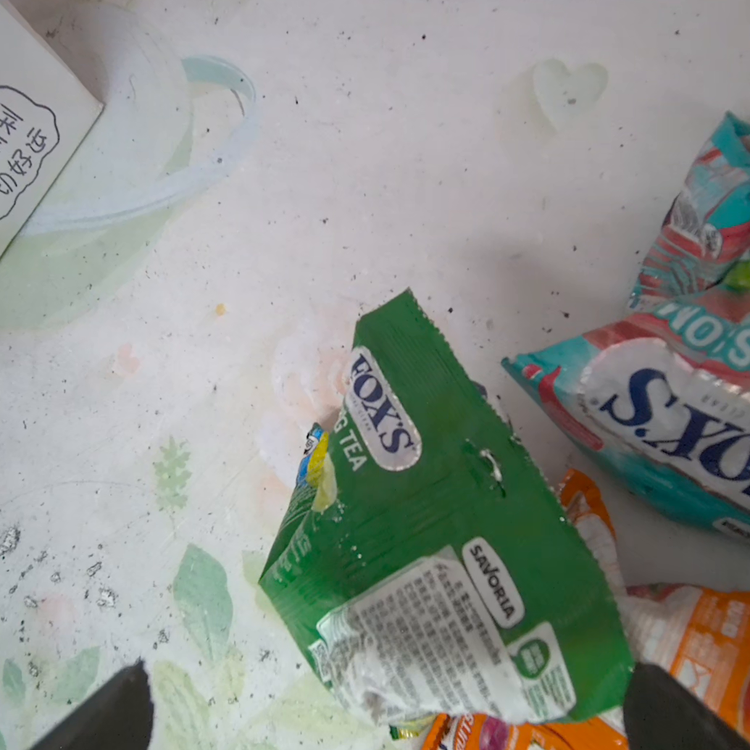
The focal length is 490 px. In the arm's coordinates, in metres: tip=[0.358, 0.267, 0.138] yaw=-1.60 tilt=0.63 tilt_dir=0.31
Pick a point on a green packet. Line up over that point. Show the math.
Green packet: pixel (433, 581)
Where the gripper would land: (410, 646)
Gap right in the image ~ 0.006 m
Gap up in the image ~ 0.014 m
Image right, in the arm's axes = (cos(yaw), sin(yaw)) = (cos(-1.60), sin(-1.60)) = (-0.029, -1.000)
Image up, in the arm's axes = (-sin(yaw), cos(yaw)) = (1.000, -0.029)
Move = gap right * image right + gap up * image up = 0.006 * (-0.029, -1.000) + 0.014 * (1.000, -0.029) = (0.014, -0.006) m
Goal = tip + move = (0.358, 0.267) + (0.014, -0.006) = (0.372, 0.261) m
Distance to move = sqrt(0.014**2 + (-0.006)**2) = 0.015 m
Lined up before moving (within 0.02 m)? 0.015 < 0.02, so yes
